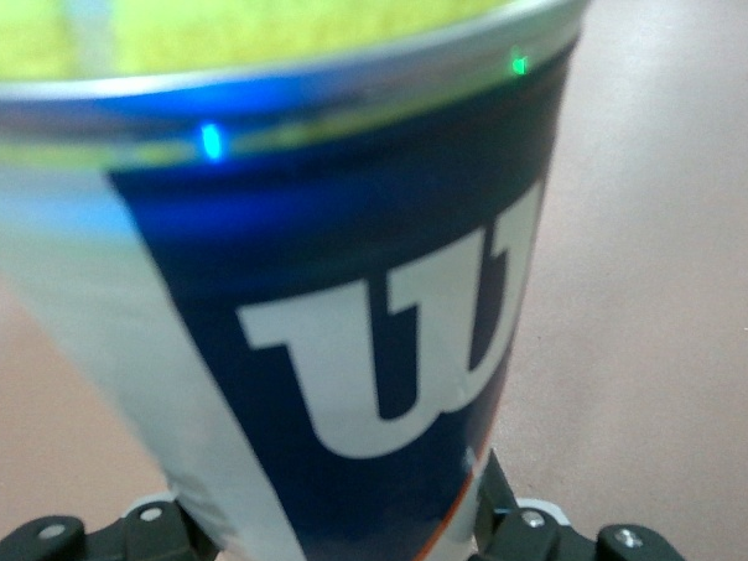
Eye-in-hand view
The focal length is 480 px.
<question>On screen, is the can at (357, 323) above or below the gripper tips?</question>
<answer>Above.</answer>
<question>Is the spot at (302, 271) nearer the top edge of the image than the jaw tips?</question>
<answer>Yes.</answer>
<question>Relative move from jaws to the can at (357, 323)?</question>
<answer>1 cm right / 7 cm up / 10 cm back.</answer>
